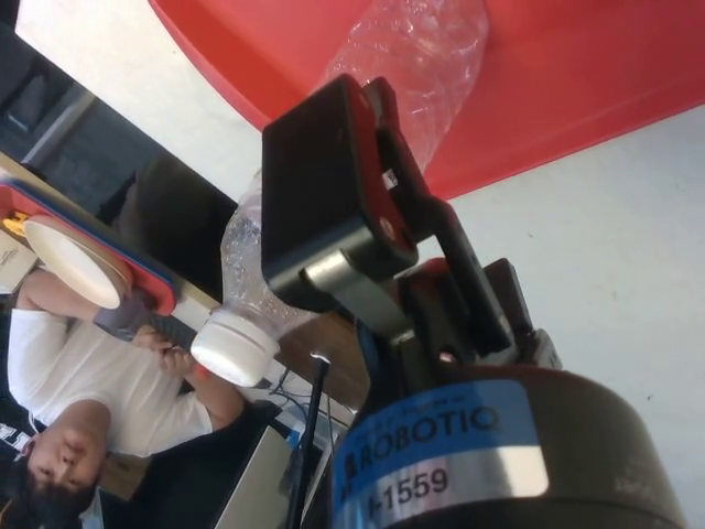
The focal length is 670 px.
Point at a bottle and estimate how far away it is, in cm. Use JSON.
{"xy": [424, 44], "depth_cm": 34.7}
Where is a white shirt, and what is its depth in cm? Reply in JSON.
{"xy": [62, 366], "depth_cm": 162.9}
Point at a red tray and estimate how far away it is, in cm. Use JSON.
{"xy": [578, 72], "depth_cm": 35.5}
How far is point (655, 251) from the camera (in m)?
0.455
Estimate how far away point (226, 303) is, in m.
0.280
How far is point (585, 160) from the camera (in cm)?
41.2
